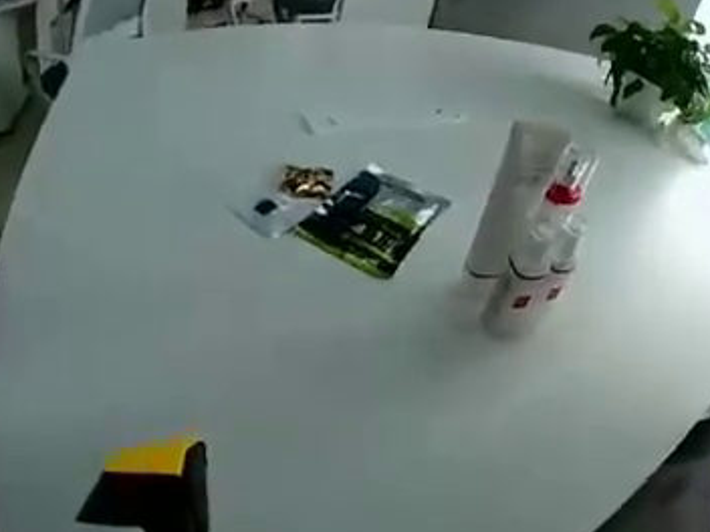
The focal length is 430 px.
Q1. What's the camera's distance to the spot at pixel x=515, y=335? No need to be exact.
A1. 15 inches.

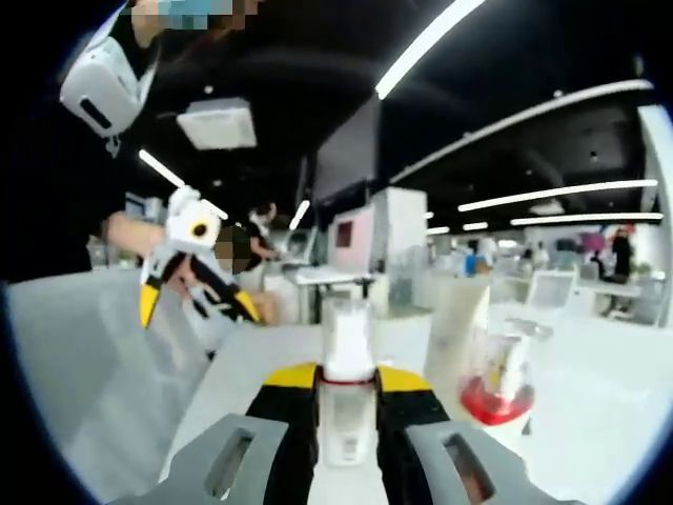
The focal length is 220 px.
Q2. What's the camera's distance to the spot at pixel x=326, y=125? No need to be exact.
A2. 104 inches.

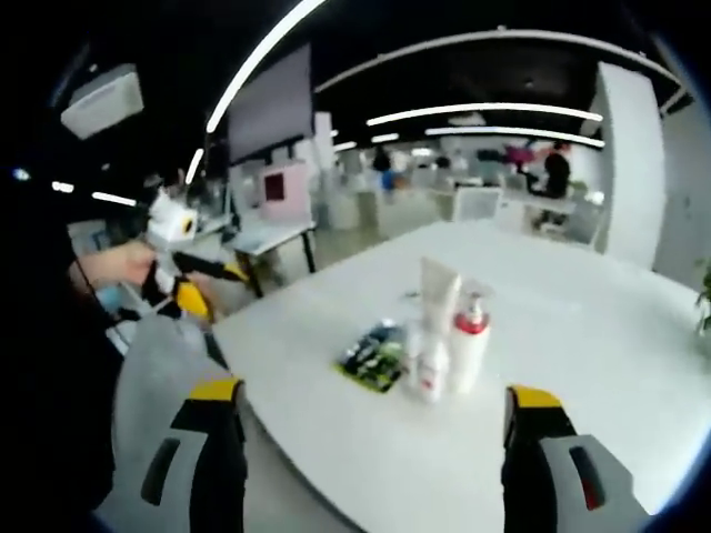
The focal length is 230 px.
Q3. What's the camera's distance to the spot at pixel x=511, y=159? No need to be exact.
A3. 132 inches.

